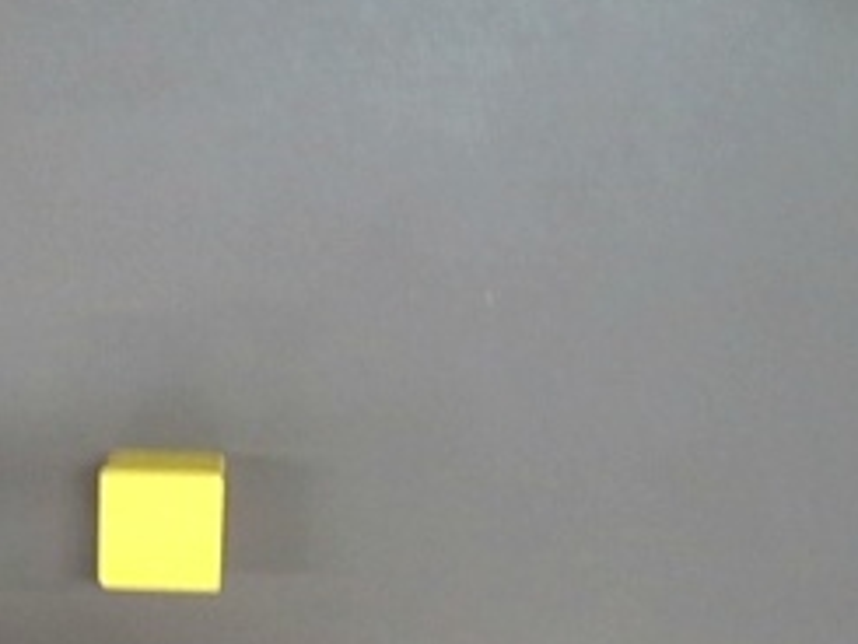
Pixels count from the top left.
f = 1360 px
> Measured side to side, is the yellow block at (162,498) larger than 9 centimeters? (Y/N)
N
